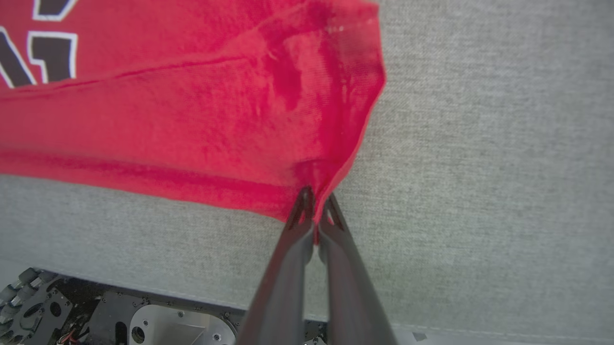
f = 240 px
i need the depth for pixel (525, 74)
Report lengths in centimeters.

8.6 centimeters

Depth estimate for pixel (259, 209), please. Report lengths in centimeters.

10.6 centimeters

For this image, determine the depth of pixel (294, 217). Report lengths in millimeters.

84 millimeters

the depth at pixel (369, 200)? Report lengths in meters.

0.100 meters

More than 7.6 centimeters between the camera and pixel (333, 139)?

Yes

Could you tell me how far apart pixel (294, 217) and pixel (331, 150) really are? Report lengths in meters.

0.032 meters

